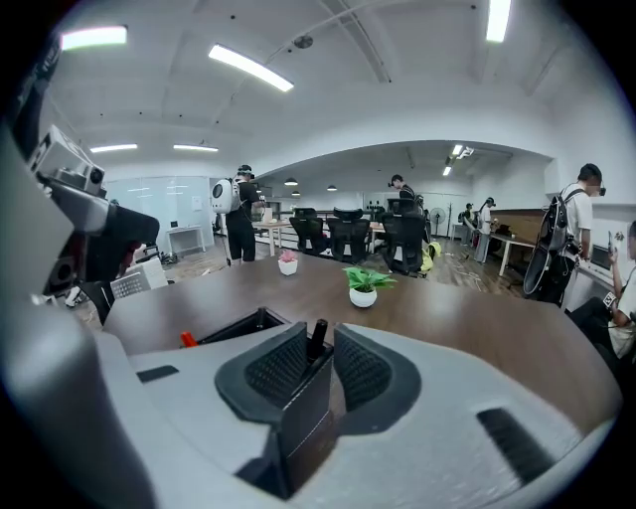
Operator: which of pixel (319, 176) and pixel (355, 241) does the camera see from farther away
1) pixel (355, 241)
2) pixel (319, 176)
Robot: 2)
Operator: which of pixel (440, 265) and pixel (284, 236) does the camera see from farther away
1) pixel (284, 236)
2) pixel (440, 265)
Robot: 1)
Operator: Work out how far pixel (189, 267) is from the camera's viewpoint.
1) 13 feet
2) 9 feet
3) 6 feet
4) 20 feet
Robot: 2)
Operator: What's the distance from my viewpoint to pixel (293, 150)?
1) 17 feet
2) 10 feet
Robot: 2)
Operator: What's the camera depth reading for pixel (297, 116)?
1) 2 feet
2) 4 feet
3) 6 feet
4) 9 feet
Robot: 4)
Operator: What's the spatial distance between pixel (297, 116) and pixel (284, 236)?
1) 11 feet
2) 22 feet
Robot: 1)
